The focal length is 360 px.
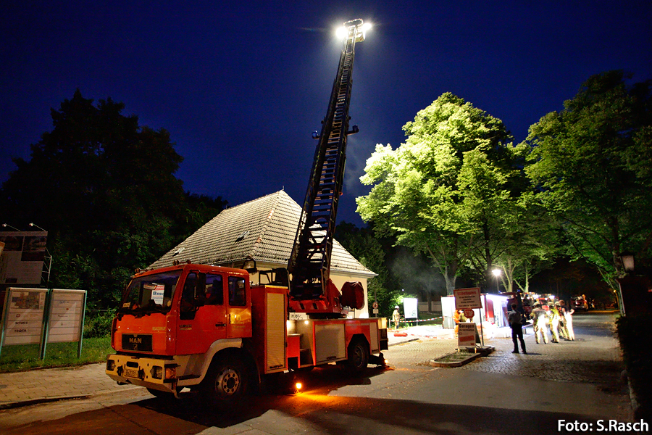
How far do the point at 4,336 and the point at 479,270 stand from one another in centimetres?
2854

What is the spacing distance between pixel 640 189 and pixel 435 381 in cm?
1662

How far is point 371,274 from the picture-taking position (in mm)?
18672

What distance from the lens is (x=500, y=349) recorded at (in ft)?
46.6

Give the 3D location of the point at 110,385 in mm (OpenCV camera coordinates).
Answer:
(-5189, 4037, 8609)

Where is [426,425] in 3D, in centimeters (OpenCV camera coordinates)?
(150, 311, 533)

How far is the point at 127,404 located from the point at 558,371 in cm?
1020

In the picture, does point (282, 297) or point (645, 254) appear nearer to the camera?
point (282, 297)

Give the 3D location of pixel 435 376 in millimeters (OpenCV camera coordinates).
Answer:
(2786, 4037, 9078)

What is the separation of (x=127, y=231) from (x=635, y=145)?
89.6 ft

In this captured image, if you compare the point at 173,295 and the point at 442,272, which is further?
the point at 442,272

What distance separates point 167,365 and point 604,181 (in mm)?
21987

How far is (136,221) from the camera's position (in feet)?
74.0

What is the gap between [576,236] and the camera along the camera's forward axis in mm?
23078

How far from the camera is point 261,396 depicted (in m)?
7.67

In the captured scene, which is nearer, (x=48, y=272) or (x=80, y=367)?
(x=80, y=367)

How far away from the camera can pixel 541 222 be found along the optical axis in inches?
877

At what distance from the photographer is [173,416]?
20.5ft

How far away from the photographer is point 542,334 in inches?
642

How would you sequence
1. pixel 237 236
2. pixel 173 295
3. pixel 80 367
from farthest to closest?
pixel 237 236
pixel 80 367
pixel 173 295

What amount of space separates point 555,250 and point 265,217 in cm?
2122

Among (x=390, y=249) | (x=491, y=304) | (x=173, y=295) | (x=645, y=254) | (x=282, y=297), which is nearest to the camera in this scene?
(x=173, y=295)

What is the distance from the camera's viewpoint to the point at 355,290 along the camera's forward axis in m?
9.87
